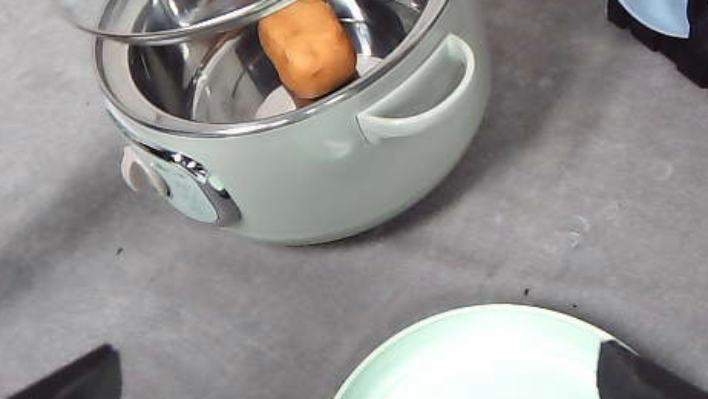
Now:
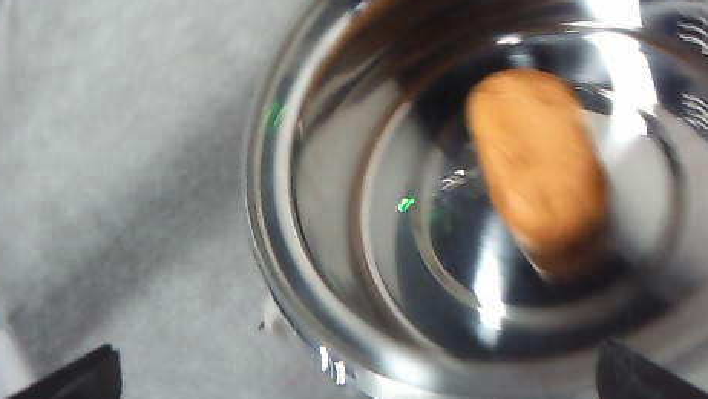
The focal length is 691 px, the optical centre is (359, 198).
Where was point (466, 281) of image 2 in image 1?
hidden
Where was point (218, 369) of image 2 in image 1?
[85, 291]
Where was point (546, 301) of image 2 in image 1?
hidden
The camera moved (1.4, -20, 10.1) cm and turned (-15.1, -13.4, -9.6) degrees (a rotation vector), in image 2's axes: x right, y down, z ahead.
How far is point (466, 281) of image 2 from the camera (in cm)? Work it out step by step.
In image 1: hidden, so can't triangulate
Depth: about 35.3 cm
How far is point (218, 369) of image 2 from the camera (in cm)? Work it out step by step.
In image 1: (85, 291)
Lens distortion: small
Corrected for the turn = (85, 291) rotated by (15.1, 13.4, 9.6) degrees = (262, 76)
Shift in y = 76 - 369 = -293 px
Pixels from centre = 76 - 198 = -122 px
Depth = (focal length * move down - pixels from centre * move ahead) / shift = (691 * (-20) - (-122) * 10.1) / (-293) = (-13820 - (-1232.2)) / (-293) = -12587.8 / (-293) = 43.0 cm
